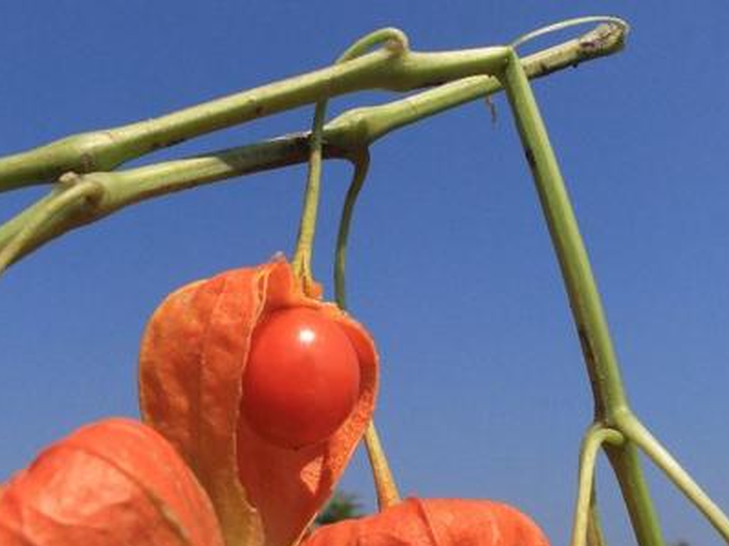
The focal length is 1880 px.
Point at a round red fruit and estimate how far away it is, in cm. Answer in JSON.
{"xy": [299, 378], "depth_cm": 22.1}
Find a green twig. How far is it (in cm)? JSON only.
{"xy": [596, 347], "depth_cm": 22.7}
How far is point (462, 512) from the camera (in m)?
0.213
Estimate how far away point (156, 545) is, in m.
0.180
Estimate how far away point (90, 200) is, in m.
0.213
